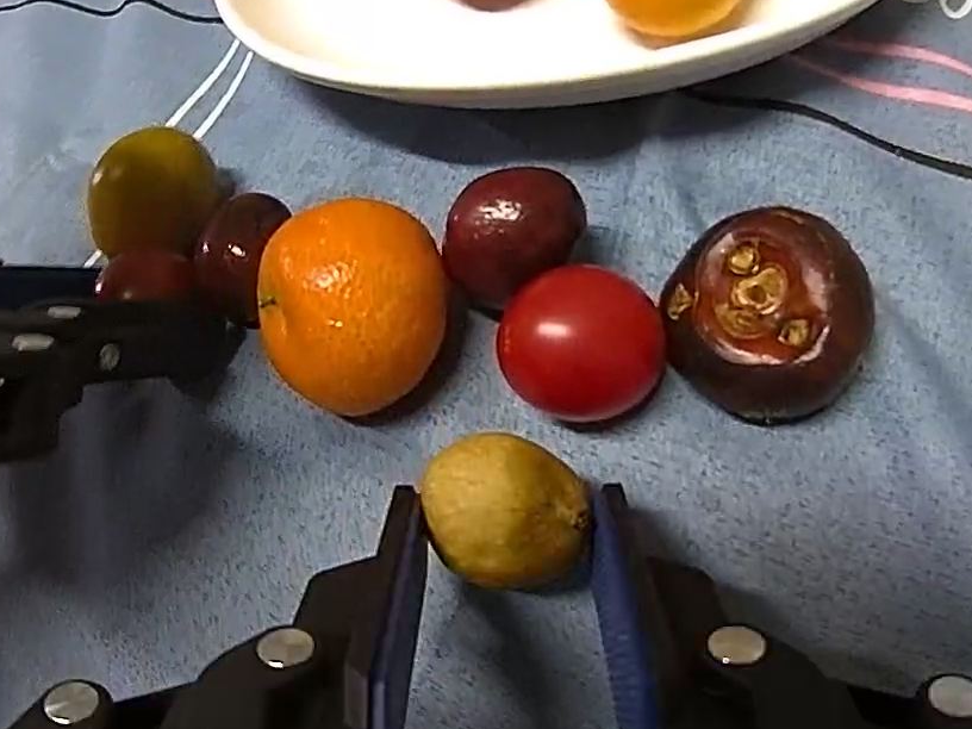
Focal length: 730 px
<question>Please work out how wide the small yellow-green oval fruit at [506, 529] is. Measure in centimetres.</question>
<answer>about 3 centimetres</answer>
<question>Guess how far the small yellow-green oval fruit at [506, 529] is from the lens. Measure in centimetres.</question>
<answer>about 11 centimetres</answer>
